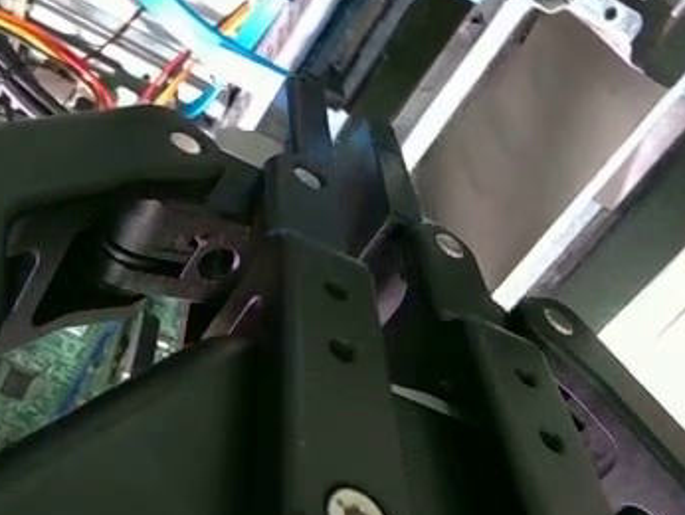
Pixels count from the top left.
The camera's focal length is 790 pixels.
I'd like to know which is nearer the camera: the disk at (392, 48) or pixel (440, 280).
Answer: Pixel (440, 280)
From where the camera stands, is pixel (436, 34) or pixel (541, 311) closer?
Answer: Pixel (541, 311)
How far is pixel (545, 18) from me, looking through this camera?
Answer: 309 mm
